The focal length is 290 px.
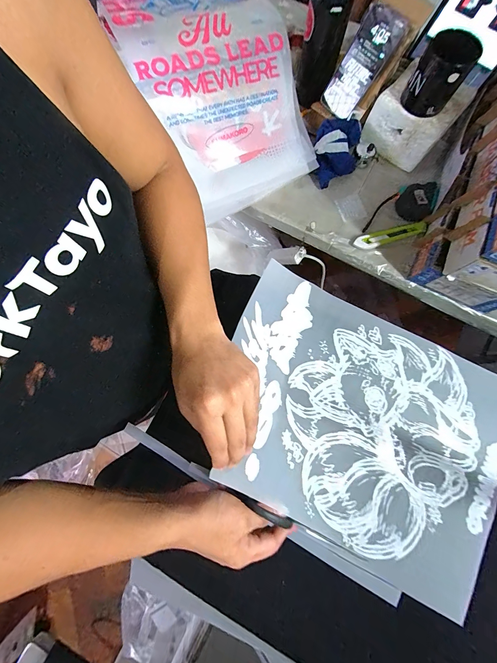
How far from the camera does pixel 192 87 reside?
1.636ft

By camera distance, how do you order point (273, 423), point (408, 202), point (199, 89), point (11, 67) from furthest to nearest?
point (408, 202) > point (199, 89) > point (273, 423) > point (11, 67)

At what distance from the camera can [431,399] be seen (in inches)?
17.17

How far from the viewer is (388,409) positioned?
43.0cm

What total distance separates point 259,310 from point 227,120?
1.427 ft

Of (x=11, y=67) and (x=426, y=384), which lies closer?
(x=11, y=67)

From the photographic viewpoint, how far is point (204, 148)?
56.9cm

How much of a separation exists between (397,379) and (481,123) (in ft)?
1.846

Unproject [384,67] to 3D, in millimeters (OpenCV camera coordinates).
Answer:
(257, -501, 521)

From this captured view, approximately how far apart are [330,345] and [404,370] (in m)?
0.108

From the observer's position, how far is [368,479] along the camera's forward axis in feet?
1.365

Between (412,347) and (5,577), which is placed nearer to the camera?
(5,577)

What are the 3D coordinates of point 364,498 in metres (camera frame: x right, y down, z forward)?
(0.148, 0.211, 0.412)

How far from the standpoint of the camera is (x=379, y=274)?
2.033 feet

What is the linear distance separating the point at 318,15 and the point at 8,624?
6.844 feet

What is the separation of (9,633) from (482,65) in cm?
209.4

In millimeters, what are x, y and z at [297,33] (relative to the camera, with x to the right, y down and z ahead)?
(121, -733, 657)

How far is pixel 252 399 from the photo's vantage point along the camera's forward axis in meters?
0.292

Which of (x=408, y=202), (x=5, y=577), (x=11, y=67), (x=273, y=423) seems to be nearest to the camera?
(x=11, y=67)

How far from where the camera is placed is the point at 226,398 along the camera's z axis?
26.4 centimetres

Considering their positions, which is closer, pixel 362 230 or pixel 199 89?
pixel 199 89

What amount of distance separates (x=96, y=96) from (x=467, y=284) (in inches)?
23.39

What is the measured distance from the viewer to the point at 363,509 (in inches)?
16.11
